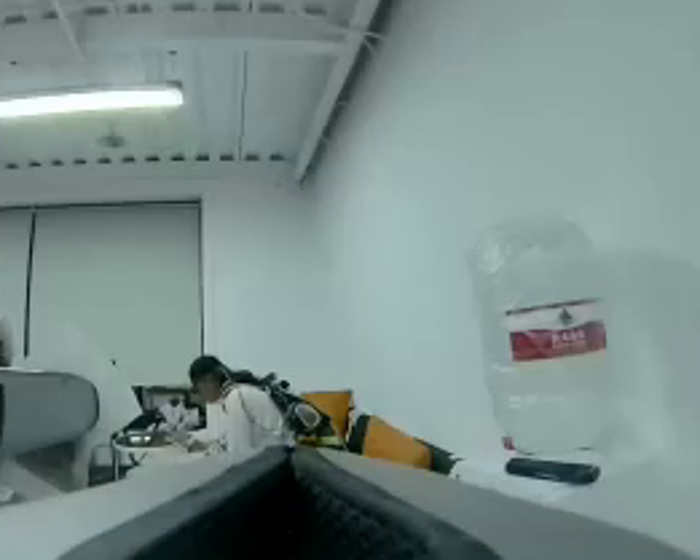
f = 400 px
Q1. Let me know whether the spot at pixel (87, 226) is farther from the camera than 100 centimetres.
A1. Yes.

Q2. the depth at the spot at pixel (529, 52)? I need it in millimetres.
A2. About 998 millimetres from the camera.

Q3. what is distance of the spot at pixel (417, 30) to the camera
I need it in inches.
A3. Estimated at 62.2 inches.

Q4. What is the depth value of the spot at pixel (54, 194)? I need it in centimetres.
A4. Looks like 310.3 centimetres.

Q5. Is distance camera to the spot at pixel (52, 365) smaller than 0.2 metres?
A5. Yes.

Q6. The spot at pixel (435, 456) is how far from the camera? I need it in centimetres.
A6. It's roughly 151.1 centimetres from the lens.

